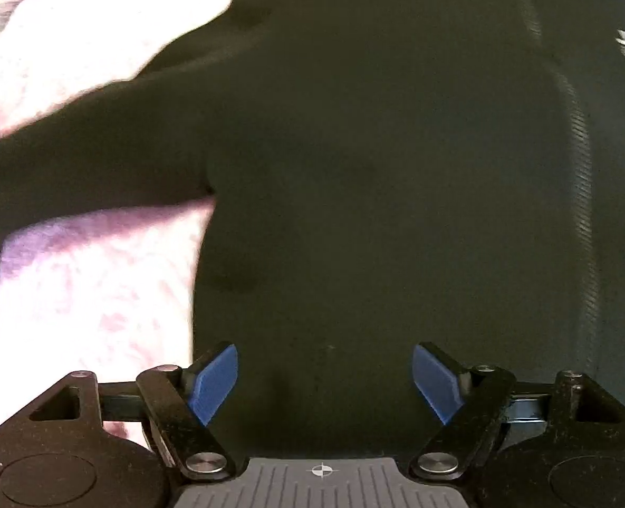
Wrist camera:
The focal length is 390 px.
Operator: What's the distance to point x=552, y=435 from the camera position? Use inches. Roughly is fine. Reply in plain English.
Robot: About 2in.
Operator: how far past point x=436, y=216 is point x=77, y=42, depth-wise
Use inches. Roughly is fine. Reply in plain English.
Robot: Close to 5in.
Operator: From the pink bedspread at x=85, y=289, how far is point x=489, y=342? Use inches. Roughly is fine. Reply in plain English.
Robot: My estimate is 10in.
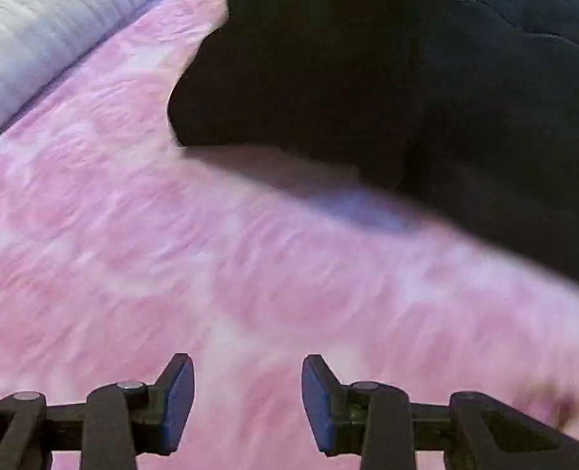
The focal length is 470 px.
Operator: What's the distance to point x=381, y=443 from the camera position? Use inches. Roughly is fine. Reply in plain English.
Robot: About 3in.
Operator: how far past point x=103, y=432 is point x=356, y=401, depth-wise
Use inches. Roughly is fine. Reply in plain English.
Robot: Close to 1in.
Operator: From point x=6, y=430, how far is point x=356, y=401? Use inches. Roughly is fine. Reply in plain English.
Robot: My estimate is 3in.
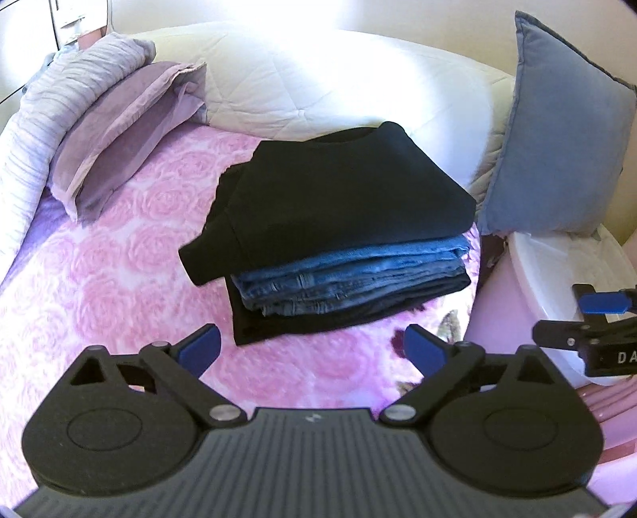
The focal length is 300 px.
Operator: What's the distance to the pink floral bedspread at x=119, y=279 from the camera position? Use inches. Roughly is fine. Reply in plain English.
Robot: About 17in.
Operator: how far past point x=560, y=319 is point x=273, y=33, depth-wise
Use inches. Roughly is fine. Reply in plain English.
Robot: Close to 6in.
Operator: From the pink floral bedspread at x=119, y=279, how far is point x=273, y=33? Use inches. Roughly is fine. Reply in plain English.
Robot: My estimate is 24in.
